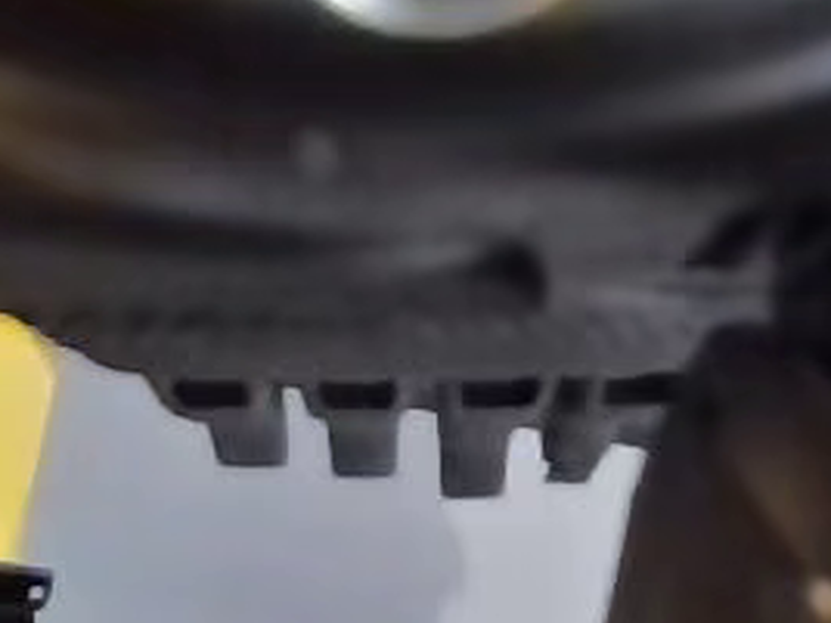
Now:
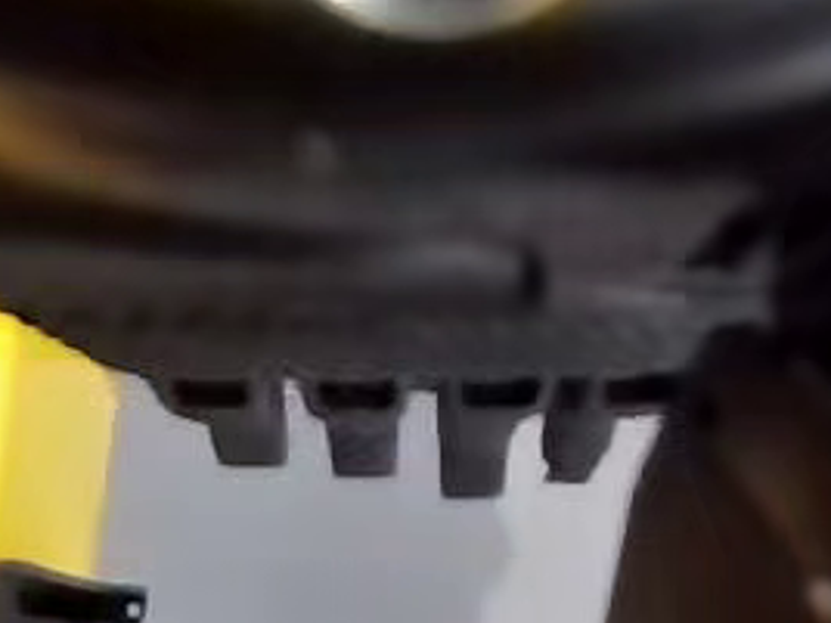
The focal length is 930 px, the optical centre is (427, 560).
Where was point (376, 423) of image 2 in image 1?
on the gripper
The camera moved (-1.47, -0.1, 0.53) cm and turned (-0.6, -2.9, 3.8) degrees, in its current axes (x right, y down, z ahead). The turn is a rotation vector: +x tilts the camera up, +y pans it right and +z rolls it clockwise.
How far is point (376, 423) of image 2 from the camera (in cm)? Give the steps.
In image 1: it moves with the camera, so can't triangulate
Depth ~ 13.6 cm
